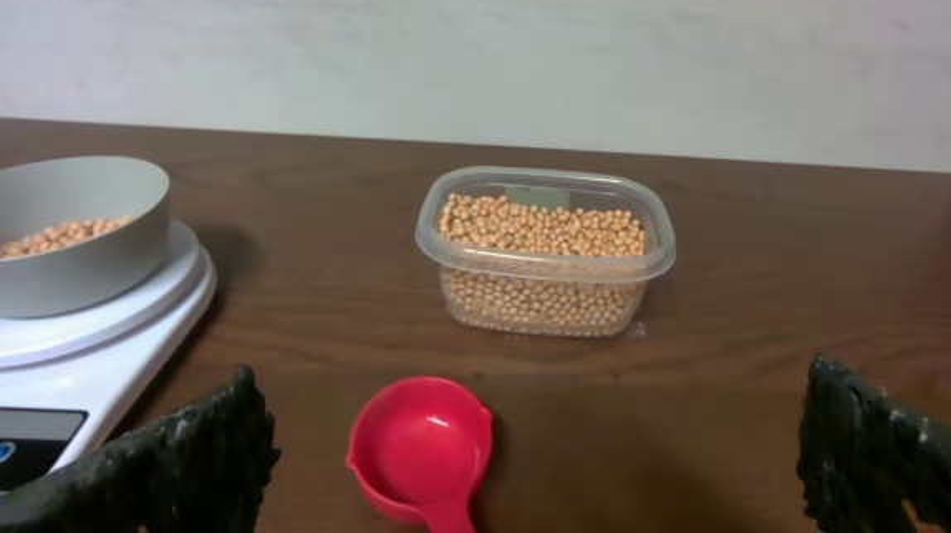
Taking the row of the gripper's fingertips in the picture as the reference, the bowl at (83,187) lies above it.
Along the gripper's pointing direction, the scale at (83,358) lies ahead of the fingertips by 6.1in.
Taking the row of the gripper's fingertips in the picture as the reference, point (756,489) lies below it.
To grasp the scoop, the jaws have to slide left.
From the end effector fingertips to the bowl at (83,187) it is 14.9in.
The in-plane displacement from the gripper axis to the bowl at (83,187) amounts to 11.1in to the left and 1.7in down.
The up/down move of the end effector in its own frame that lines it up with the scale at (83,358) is 4.2in down.
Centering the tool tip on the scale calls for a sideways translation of 9.3in to the left.
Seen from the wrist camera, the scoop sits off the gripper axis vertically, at 5.2in down.
